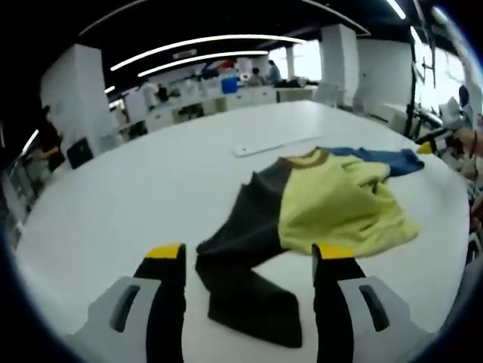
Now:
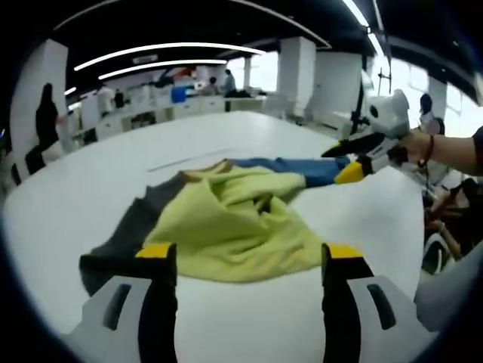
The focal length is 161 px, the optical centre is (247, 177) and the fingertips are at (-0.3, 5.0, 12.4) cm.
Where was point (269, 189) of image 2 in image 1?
[377, 175]
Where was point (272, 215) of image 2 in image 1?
[381, 197]
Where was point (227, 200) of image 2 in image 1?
[355, 183]
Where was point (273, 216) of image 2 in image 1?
[382, 198]
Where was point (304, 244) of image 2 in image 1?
[404, 220]
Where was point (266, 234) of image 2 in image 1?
[376, 214]
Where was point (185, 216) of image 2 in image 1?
[327, 198]
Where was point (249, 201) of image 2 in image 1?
[367, 184]
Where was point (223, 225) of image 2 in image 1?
[353, 205]
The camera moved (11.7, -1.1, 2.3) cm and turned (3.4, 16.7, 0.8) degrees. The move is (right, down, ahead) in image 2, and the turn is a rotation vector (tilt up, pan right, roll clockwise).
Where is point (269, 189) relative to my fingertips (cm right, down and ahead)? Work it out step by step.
In image 1: (377, 175)
Lens distortion: too large to triangulate
Depth ≈ 23.1 cm
Right of the camera = (x - centre x) * depth / focal length = (269 - 247) * 23.1 / 161 = 3.2 cm
Down from the camera = (y - centre y) * depth / focal length = (189 - 177) * 23.1 / 161 = 1.7 cm
From the fingertips = (right, down, depth) - fingertips = (3.2, 1.7, 23.1) - (-0.3, 5.0, 12.4) = (3.5, -3.3, 10.7) cm
Between the fingers? no
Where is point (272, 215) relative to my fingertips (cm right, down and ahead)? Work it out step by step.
In image 1: (381, 197)
Lens distortion: too large to triangulate
Depth ≈ 21.4 cm
Right of the camera ≈ 3.4 cm
Down from the camera ≈ 5.2 cm
From the fingertips = (right, down, depth) - fingertips = (3.4, 5.2, 21.4) - (-0.3, 5.0, 12.4) = (3.7, 0.2, 9.0) cm
Between the fingers? no
